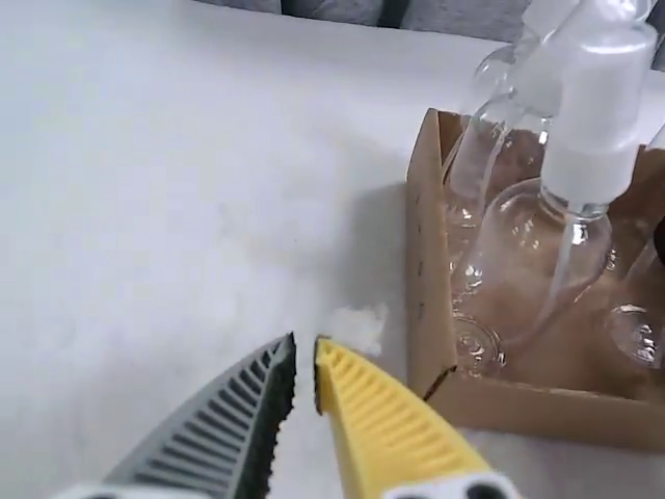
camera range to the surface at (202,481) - 3.2 in
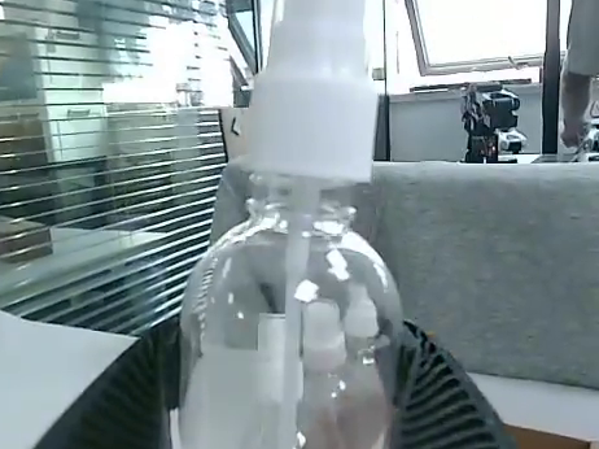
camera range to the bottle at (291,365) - 4.3 in
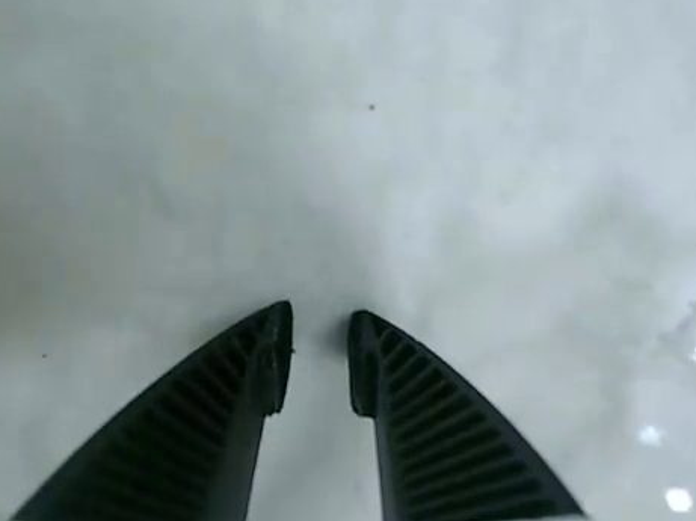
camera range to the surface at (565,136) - 4.8 in
